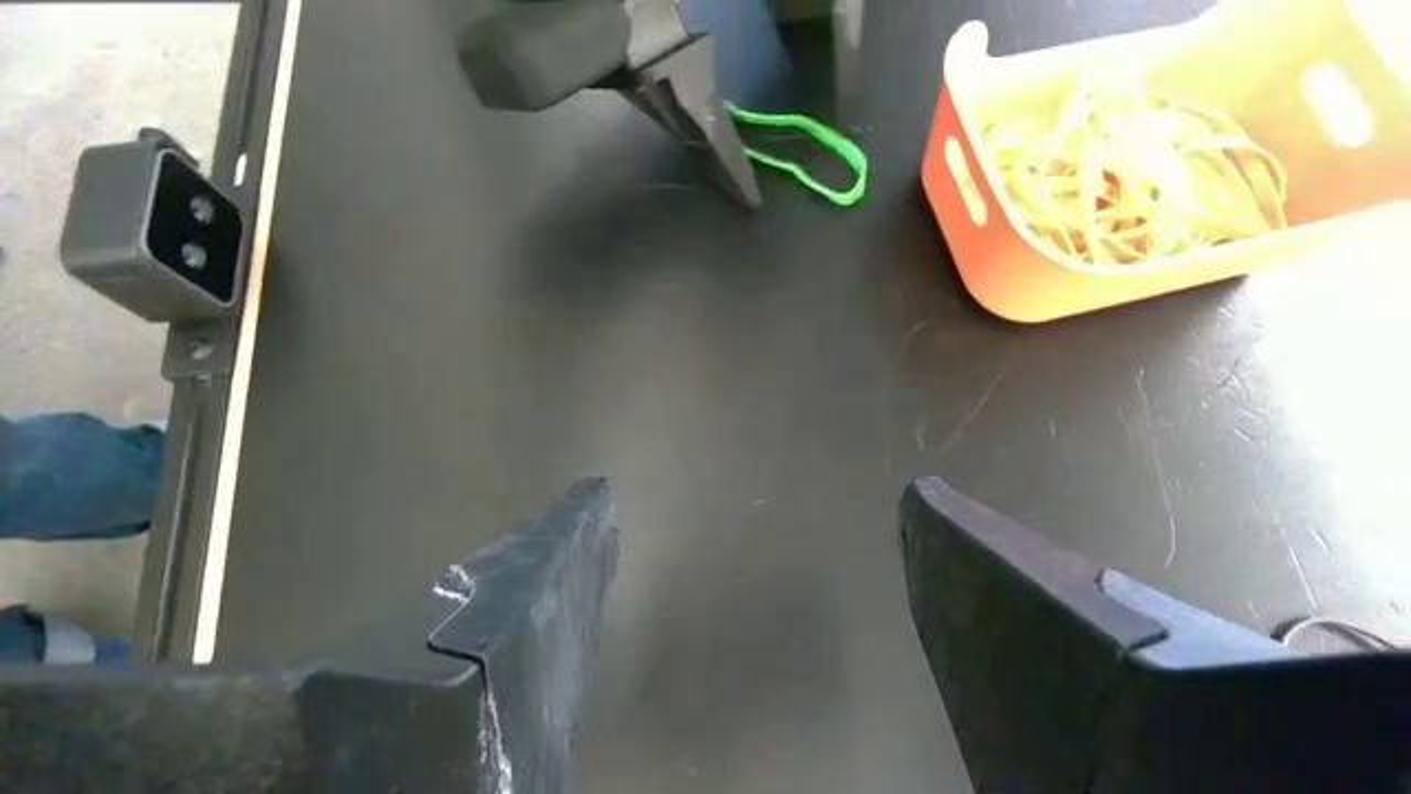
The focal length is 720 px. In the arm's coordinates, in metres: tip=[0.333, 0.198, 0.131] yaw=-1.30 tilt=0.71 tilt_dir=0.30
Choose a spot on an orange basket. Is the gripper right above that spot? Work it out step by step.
Orange basket: pixel (1286, 62)
Where the gripper would land: (745, 593)
Offset right in the image ≈ 0.208 m
Offset up in the image ≈ 0.191 m
Image right, in the arm's axes = (cos(yaw), sin(yaw)) = (cos(-1.30), sin(-1.30)) = (0.267, -0.964)
Image up, in the arm's axes = (-sin(yaw), cos(yaw)) = (0.964, 0.267)
Move = offset right · image right + offset up · image up = 0.208 · (0.267, -0.964) + 0.191 · (0.964, 0.267) = (0.240, -0.150) m
Target = tip + move = (0.333, 0.198) + (0.240, -0.150) = (0.573, 0.048) m
Distance to move = √(0.240² + (-0.150)²) = 0.283 m
Lined up (within 0.02 m)? 0.283 ≥ 0.02, so no
